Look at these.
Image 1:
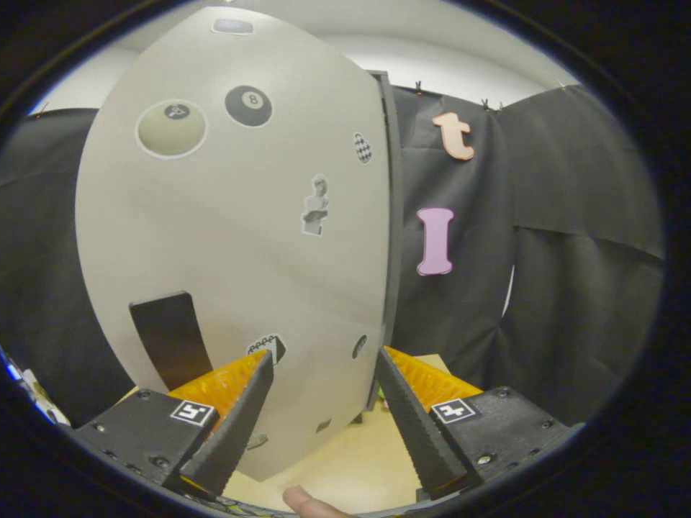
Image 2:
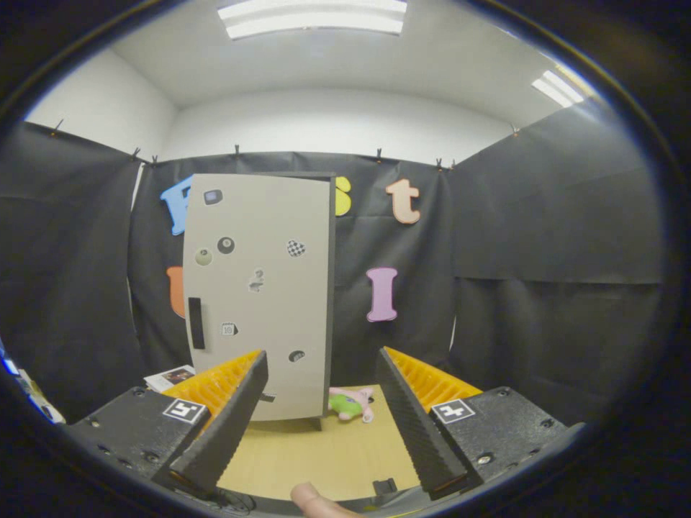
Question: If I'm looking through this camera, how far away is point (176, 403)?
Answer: 5.6 centimetres

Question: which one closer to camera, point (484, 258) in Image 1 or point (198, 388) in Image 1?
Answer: point (198, 388) in Image 1

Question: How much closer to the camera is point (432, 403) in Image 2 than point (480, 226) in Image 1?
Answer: 67.3 centimetres

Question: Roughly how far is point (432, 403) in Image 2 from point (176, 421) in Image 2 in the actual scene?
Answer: 10.4 centimetres

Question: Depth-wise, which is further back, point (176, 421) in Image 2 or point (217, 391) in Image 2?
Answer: point (217, 391) in Image 2

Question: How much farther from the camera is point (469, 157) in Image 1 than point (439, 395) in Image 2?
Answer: 61.8 centimetres

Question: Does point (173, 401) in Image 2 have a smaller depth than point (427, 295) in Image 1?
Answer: yes

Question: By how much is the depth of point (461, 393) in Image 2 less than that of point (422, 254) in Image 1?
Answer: 69.7 centimetres

